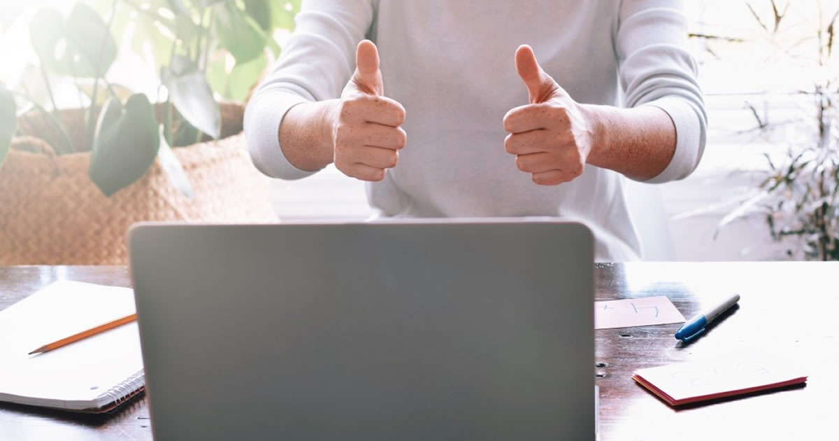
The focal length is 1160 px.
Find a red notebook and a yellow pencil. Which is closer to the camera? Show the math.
Red notebook: pixel (714, 379), depth ≈ 83.3 cm
Yellow pencil: pixel (85, 333), depth ≈ 93.9 cm
Comparison: 83.3 < 93.9
Closer: red notebook
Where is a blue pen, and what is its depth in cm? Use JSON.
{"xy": [704, 319], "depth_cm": 92.6}
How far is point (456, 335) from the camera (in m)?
0.68
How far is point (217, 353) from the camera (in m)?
0.70
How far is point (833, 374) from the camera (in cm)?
84.6
